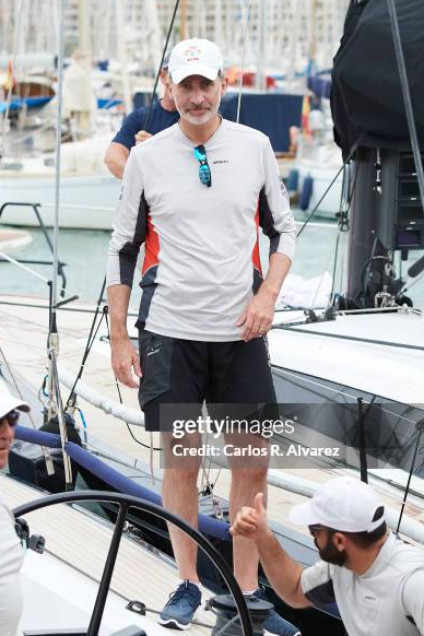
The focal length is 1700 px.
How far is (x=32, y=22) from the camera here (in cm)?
4368

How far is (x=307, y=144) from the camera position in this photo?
3593cm

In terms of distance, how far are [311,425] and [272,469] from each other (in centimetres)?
48

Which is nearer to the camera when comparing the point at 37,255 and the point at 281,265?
the point at 281,265

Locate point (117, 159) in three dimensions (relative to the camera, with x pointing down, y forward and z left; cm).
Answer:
(-61, 656, 37)

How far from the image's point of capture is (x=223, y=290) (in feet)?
15.8

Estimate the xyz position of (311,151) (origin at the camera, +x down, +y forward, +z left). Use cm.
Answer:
(-352, 3584, -211)

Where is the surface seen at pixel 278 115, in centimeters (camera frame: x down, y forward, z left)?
(-349, 2920, -114)

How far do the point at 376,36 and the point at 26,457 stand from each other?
2611 millimetres

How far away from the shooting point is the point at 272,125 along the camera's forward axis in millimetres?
29503

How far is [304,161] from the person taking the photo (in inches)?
1367

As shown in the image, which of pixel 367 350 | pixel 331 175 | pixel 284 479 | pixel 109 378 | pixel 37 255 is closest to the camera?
pixel 284 479

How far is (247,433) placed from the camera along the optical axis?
483 centimetres

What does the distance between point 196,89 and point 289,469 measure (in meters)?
2.10

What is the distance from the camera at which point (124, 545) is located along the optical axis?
5.83m

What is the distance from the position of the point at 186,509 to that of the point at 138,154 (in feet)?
3.40

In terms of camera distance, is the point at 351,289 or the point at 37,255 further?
the point at 37,255

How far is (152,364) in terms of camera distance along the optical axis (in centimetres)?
484

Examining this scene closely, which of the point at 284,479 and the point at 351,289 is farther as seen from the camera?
the point at 351,289

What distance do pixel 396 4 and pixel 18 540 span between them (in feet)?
16.8

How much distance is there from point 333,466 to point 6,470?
1552 mm

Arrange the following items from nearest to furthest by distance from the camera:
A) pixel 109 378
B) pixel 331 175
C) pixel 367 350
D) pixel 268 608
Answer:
pixel 268 608, pixel 367 350, pixel 109 378, pixel 331 175

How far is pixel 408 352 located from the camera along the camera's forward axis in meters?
7.13
